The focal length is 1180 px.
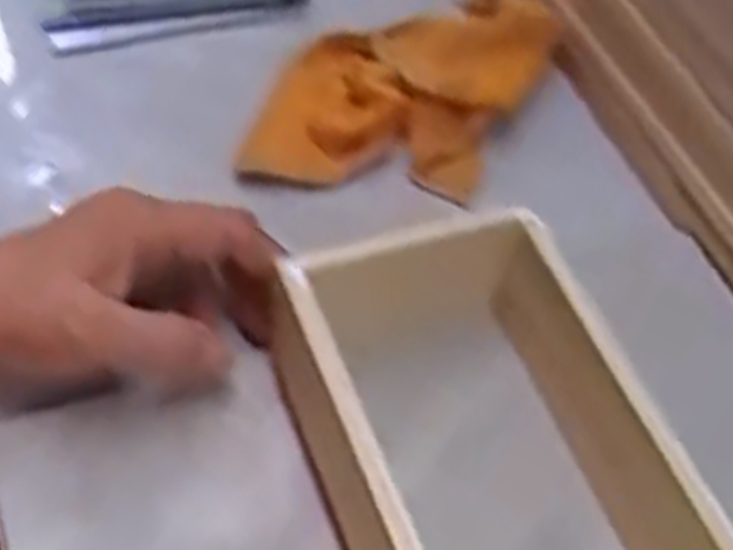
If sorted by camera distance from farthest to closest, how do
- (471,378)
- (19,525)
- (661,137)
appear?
(661,137)
(471,378)
(19,525)

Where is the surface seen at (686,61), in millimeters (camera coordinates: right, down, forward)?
(133, -89, 493)

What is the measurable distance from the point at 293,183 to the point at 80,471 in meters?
0.164

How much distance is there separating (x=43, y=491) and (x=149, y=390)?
0.181ft

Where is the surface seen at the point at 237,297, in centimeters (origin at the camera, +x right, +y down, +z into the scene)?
(-5.1, 0.9, 46.3)

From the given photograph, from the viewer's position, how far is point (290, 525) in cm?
41.0

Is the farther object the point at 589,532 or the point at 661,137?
the point at 661,137

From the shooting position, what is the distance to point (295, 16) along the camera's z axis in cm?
59.4

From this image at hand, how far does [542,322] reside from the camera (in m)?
0.436

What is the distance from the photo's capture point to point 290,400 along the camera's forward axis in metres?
0.437

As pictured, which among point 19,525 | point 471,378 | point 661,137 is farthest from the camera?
point 661,137

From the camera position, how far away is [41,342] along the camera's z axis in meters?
0.401

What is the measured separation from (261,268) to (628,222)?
22.0 cm

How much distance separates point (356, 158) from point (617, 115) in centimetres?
12.8

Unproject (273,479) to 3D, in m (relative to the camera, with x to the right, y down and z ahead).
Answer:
(-0.033, 0.073, 0.422)

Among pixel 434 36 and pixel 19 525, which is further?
pixel 434 36

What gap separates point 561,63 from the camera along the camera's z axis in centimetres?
59.2

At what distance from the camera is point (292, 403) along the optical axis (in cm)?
43.7

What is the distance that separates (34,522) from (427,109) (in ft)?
0.816

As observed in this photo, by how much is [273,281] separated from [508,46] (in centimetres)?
17.5

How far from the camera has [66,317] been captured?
39.7 centimetres

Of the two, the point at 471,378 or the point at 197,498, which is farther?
the point at 471,378

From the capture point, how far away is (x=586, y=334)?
1.335ft
